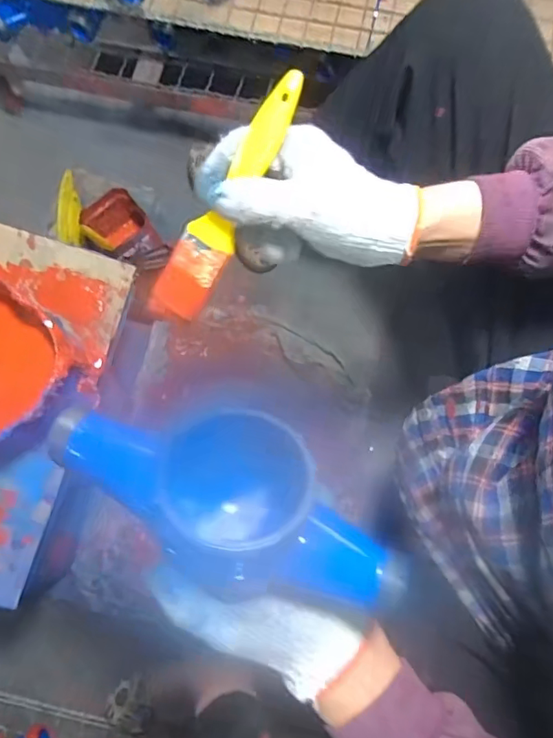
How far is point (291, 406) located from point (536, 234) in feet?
1.536

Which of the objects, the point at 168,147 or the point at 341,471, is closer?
the point at 341,471

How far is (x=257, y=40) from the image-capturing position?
0.700m

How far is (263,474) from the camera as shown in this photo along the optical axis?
0.743 metres

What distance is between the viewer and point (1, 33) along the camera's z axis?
2.507ft

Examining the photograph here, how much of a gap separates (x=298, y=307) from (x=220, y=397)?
0.596 ft

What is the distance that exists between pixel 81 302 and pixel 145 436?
0.803ft

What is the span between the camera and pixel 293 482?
740 mm

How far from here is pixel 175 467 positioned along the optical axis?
0.741 meters

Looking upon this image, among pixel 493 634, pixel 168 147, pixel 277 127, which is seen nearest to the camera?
pixel 277 127

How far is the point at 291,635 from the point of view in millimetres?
280

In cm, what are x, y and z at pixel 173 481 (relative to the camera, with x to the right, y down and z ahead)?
(-15.0, 16.6, 73.5)

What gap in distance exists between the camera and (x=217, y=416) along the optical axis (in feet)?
2.500

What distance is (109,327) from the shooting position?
1.868 feet

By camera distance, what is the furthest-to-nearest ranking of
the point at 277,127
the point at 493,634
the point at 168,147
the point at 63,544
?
1. the point at 168,147
2. the point at 63,544
3. the point at 493,634
4. the point at 277,127

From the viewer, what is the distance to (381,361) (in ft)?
2.543

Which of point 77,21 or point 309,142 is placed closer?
point 309,142

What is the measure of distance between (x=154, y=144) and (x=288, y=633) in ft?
2.801

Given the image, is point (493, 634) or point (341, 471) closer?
point (493, 634)

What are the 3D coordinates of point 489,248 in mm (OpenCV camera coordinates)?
(150, -84, 361)

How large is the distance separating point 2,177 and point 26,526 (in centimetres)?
64.9

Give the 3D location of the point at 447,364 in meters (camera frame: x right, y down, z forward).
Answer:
(0.261, -0.005, 0.767)

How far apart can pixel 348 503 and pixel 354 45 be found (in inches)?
24.04
